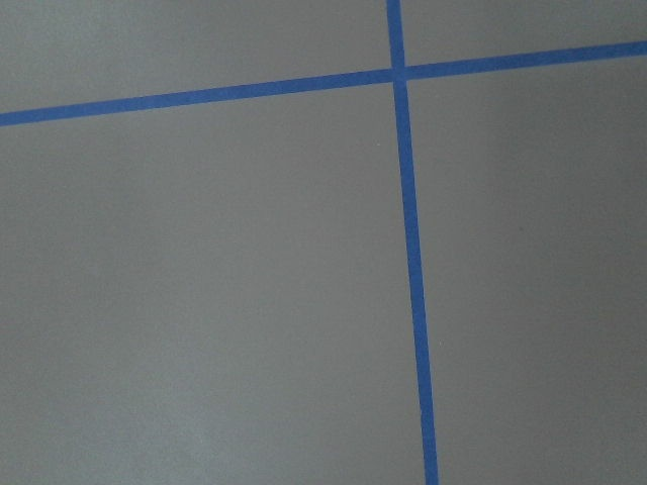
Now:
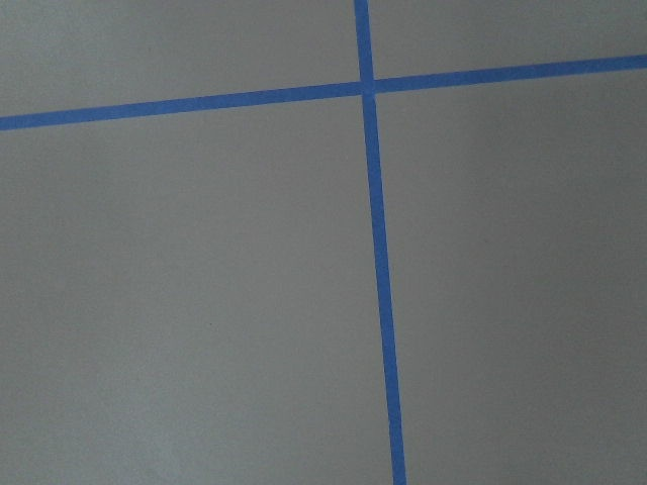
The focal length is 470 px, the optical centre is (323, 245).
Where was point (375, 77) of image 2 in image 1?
[406, 64]
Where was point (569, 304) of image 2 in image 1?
[608, 296]
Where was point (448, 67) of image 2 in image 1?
[483, 51]
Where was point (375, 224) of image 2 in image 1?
[407, 213]
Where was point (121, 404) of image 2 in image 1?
[155, 390]
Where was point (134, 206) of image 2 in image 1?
[168, 195]
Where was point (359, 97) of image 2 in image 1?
[391, 84]
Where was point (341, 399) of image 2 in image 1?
[371, 389]
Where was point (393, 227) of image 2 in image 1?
[426, 216]
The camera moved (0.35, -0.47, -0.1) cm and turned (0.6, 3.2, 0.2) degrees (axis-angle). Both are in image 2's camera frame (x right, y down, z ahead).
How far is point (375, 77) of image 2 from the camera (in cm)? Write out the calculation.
Match in image 1: (406, 64)
Lens distortion: small
Corrected for the turn = (406, 64) rotated by (-0.6, -3.2, -0.2) degrees = (378, 71)
Parallax in y = 71 - 77 = -6 px, too small to triangulate
Depth by eye ≈ 34.5 cm
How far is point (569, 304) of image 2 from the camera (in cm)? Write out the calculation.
Match in image 1: (608, 296)
Lens distortion: small
Corrected for the turn = (608, 296) rotated by (-0.6, -3.2, -0.2) degrees = (574, 298)
Parallax in y = 298 - 304 = -6 px, too small to triangulate
Depth by eye ≈ 35.3 cm
